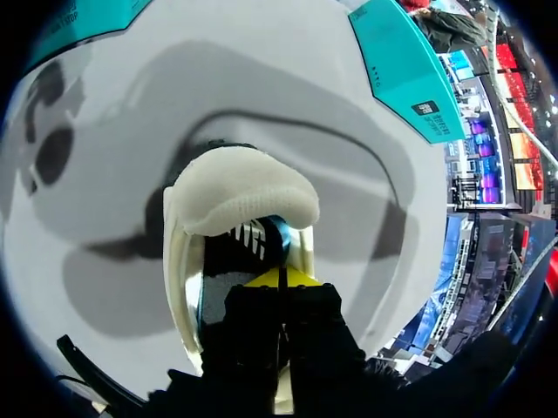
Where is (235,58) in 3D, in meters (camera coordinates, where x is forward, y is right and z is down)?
(0.159, -0.054, -0.161)

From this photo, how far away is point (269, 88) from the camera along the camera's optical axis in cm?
18.0

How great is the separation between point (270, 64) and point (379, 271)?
35.9 centimetres

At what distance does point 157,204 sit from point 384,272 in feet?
1.19

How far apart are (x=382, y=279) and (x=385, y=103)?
33.9 cm

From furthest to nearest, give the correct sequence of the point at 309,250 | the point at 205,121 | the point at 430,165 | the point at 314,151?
the point at 430,165
the point at 314,151
the point at 205,121
the point at 309,250

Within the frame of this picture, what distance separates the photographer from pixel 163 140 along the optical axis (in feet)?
0.43

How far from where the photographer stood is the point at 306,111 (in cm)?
20.3

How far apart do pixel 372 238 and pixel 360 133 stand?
0.16m

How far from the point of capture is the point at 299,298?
0.238 ft

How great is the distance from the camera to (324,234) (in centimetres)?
21.5

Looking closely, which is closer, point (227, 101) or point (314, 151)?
point (227, 101)

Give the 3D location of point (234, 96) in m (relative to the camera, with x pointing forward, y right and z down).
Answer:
(0.162, -0.049, -0.106)

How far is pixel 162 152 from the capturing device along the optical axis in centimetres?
13.2

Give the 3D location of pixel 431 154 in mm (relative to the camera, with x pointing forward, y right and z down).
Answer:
(435, 469, -146)

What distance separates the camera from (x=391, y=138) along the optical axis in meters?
0.30

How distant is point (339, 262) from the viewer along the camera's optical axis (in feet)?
0.75

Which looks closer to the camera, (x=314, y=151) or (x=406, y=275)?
(x=314, y=151)

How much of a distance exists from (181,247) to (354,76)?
13.55 inches

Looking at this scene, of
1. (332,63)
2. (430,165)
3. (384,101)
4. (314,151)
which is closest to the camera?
(314,151)

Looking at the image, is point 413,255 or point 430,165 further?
point 430,165

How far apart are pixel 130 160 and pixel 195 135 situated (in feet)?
0.22

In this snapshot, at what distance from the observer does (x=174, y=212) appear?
0.07 m
